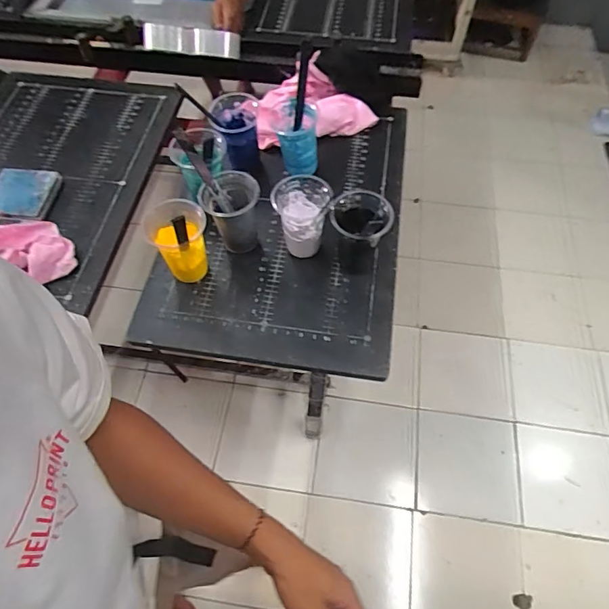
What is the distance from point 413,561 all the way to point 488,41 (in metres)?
2.141

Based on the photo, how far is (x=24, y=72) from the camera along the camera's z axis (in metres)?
1.068

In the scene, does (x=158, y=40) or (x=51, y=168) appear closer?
(x=51, y=168)

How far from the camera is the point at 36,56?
3.481 ft

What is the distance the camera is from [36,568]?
26.4cm

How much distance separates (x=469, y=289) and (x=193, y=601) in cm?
128.9

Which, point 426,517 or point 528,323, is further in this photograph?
point 528,323

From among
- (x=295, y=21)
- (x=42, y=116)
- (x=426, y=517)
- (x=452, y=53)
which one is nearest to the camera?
(x=42, y=116)

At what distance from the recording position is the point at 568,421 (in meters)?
1.408

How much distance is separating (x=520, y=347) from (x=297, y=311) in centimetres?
113.1

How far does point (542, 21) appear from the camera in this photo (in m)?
2.030

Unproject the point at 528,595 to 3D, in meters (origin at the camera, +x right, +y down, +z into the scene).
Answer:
(0.584, 0.757, 1.203)

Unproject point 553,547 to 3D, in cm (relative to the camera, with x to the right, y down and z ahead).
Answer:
(68.0, 66.1, 125.9)

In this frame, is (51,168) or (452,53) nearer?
(51,168)

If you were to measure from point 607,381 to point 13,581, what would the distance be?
1.664m

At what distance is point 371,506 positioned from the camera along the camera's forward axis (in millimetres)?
1315

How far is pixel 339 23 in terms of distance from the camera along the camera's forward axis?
109.1cm

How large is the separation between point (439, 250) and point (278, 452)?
93.7 cm

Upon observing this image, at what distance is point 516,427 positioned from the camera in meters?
1.414

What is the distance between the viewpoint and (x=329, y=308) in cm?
72.1

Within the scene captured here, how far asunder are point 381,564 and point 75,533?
3.816 ft

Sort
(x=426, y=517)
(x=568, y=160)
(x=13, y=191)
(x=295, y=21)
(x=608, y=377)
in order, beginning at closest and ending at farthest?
(x=13, y=191) < (x=295, y=21) < (x=426, y=517) < (x=608, y=377) < (x=568, y=160)

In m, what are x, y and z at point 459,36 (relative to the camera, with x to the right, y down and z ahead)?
(0.658, -1.142, 1.966)
